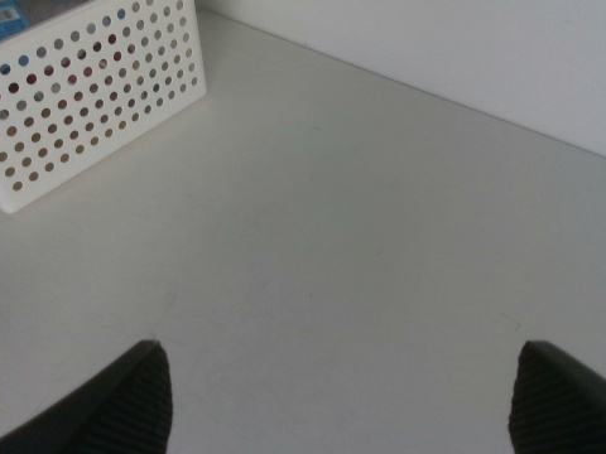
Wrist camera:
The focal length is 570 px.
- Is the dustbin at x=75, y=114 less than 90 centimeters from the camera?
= Yes
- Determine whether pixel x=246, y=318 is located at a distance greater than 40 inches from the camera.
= No
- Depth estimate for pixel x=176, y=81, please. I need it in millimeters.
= 584
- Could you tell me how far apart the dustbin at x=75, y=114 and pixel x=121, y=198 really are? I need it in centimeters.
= 8.3
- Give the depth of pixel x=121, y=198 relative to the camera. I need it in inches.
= 20.7
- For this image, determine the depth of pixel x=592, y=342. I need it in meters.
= 0.382
